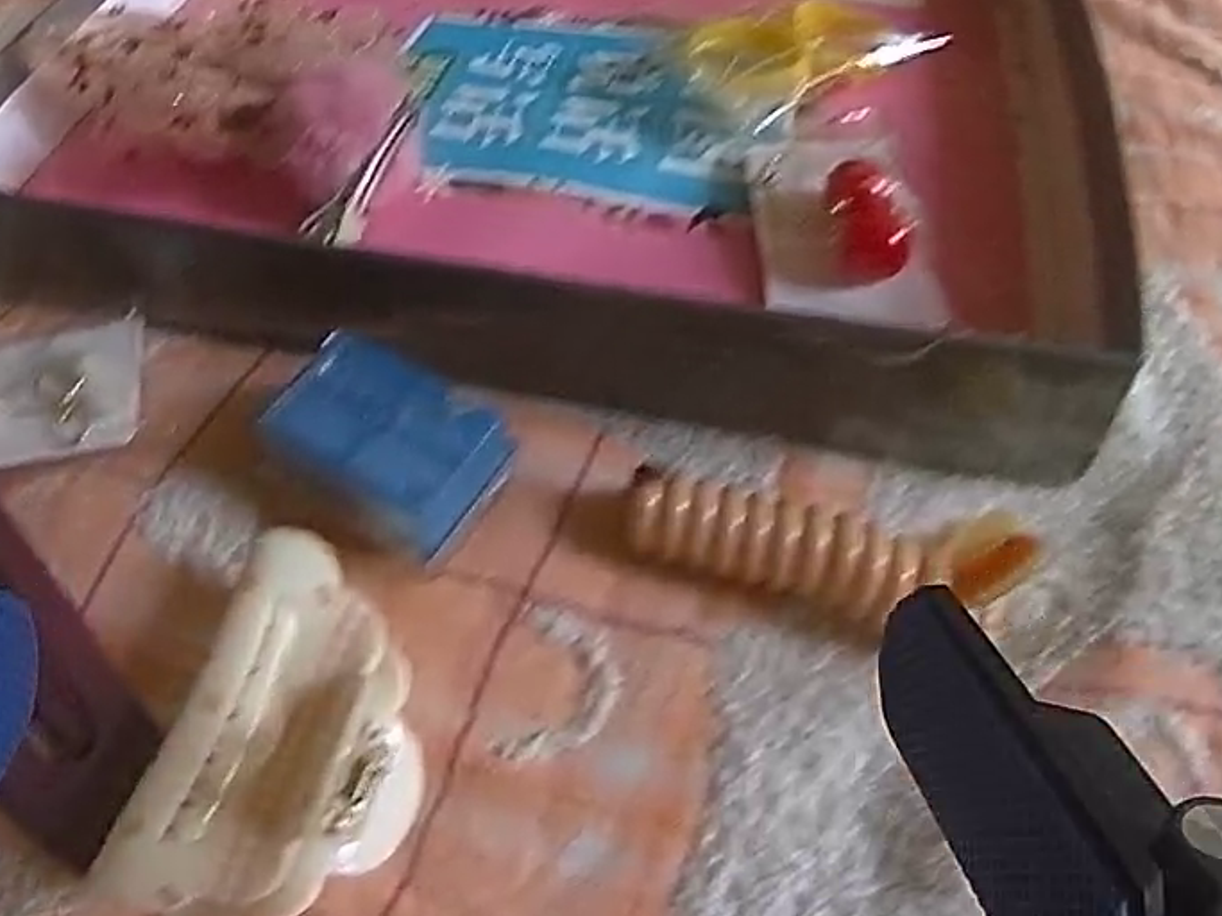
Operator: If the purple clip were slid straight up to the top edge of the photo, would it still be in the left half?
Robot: yes
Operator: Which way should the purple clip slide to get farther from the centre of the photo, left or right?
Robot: left
